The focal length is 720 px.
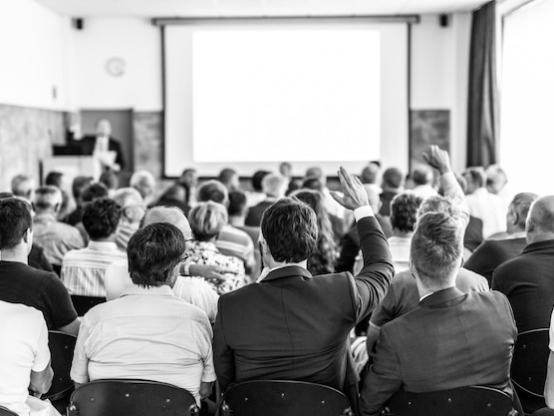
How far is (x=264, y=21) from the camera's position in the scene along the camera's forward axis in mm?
11686

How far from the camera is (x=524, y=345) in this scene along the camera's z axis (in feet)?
9.48

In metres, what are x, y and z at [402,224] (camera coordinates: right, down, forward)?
(0.70, 0.10, 4.05)

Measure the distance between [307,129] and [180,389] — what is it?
9.66 m

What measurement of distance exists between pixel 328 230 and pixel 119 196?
174 cm

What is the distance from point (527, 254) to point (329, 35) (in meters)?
8.92

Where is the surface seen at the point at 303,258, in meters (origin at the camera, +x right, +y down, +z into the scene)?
(0.09, 0.18, 2.58)

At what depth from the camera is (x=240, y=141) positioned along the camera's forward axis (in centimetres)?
1187

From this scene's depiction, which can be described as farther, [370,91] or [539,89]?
[370,91]

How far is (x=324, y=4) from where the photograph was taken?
10703 millimetres

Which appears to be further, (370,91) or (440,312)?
(370,91)

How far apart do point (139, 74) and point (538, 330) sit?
998cm

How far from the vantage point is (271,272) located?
2541 mm

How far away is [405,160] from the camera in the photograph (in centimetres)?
1197

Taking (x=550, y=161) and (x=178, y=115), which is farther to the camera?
(x=178, y=115)

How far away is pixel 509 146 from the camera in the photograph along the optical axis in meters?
10.8

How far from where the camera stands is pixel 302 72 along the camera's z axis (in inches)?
462

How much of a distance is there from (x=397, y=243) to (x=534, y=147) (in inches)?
259

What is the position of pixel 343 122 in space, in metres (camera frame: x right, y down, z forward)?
(1.09, -1.41, 11.86)

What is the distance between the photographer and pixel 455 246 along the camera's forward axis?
2.58 meters

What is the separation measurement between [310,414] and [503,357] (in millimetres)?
707

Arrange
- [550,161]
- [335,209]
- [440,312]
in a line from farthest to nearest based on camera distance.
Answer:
[550,161], [335,209], [440,312]

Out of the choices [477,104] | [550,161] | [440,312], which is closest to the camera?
[440,312]
